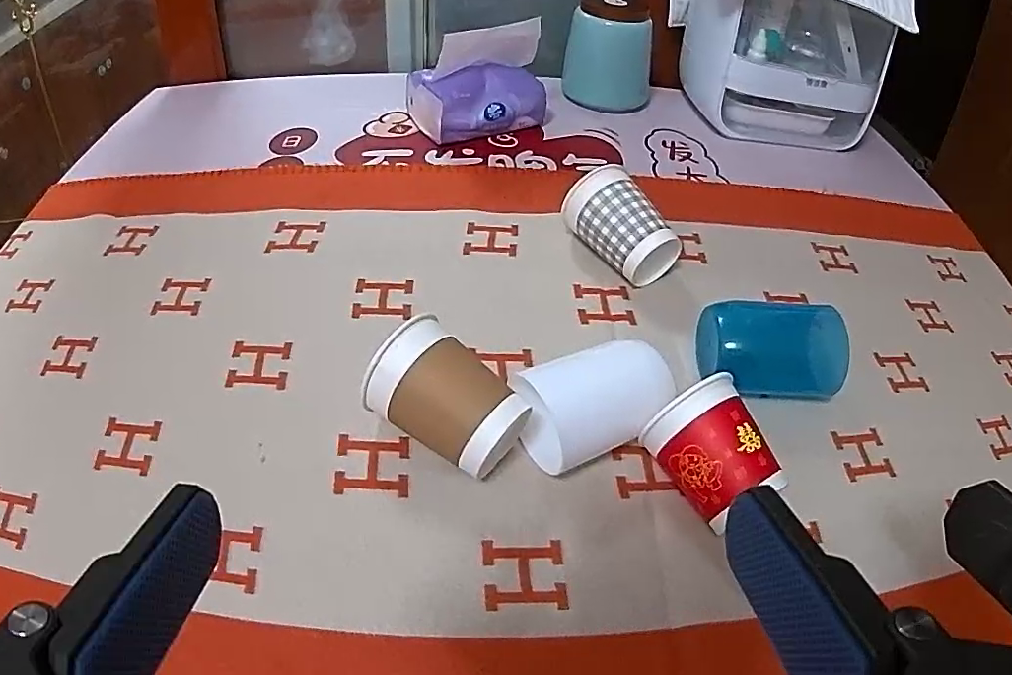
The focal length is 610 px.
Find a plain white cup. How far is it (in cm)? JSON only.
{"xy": [595, 404], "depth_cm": 33.8}
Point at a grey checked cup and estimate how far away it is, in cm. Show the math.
Pixel: (619, 226)
Edge pixels: (580, 178), (660, 277)
Apparent span = √((660 − 580)² + (277 − 178)²) = 127 px
Physical span ≈ 10.4 cm
Distance from the camera = focal length × physical span ÷ apparent span = 610 × 10.4 ÷ 127 = 50.0 cm
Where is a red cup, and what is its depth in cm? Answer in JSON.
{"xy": [713, 453], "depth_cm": 31.0}
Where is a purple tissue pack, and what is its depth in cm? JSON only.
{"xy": [476, 101], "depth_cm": 62.7}
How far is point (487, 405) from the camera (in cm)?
33.0
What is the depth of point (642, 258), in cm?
44.8
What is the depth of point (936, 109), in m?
1.896
